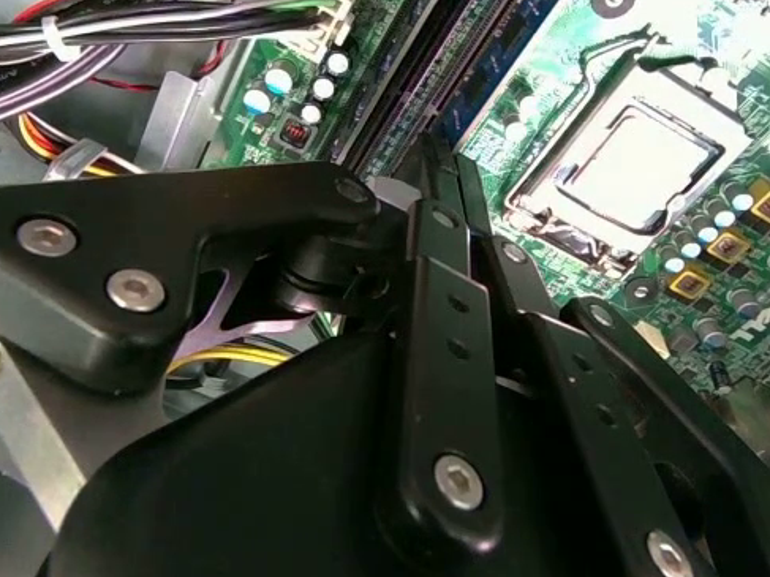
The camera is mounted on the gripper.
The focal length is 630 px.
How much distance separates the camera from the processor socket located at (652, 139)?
Roughly 186 millimeters from the viewpoint.
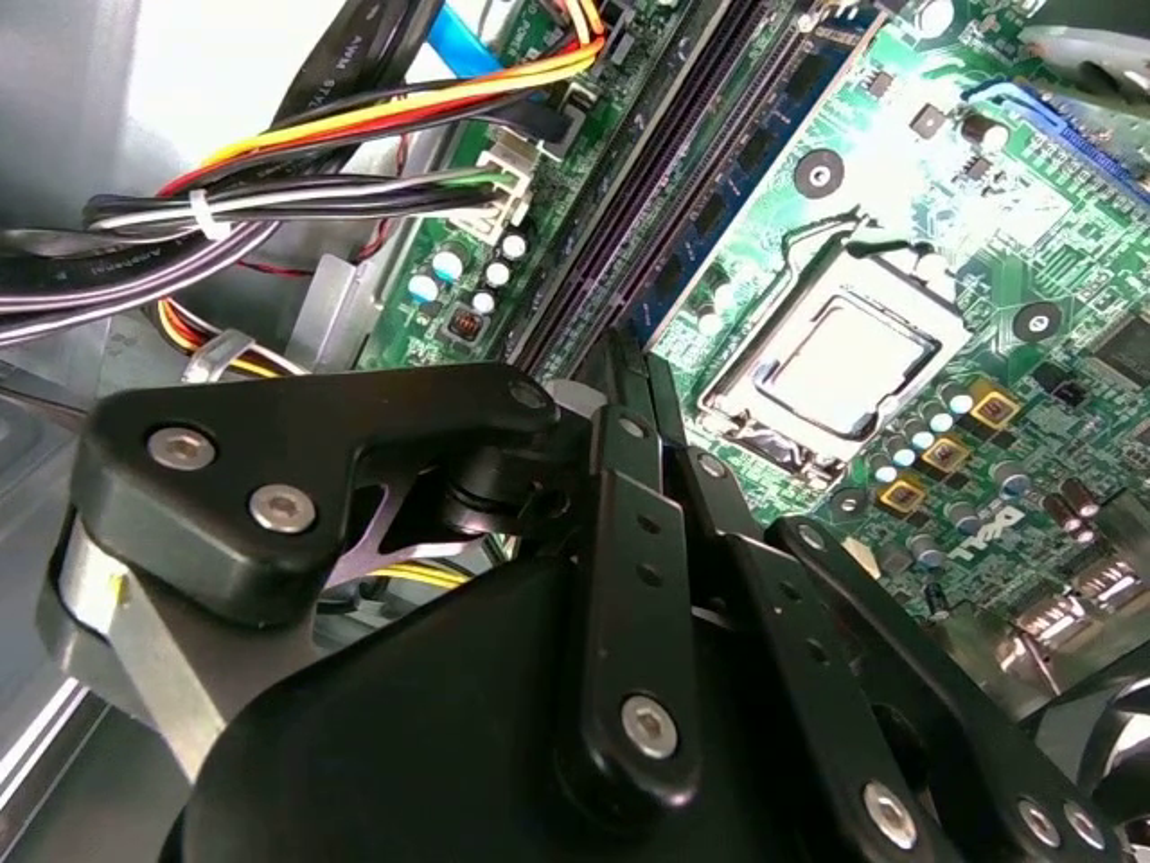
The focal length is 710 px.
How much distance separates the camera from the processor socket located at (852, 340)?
Roughly 192 millimeters from the viewpoint.
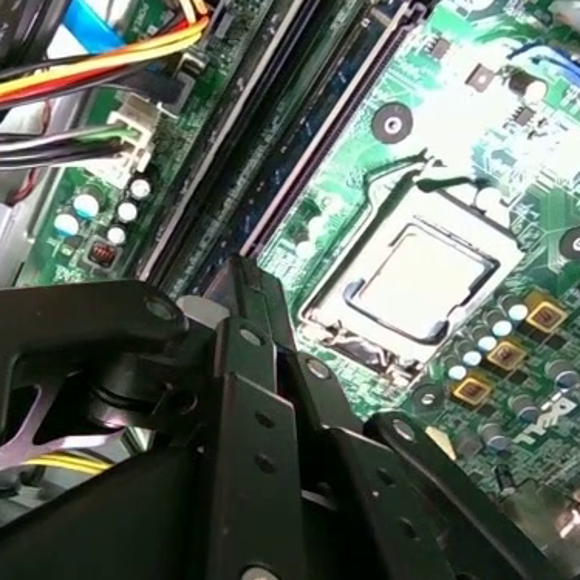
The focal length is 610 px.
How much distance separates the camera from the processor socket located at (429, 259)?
Roughly 198 millimeters from the viewpoint.
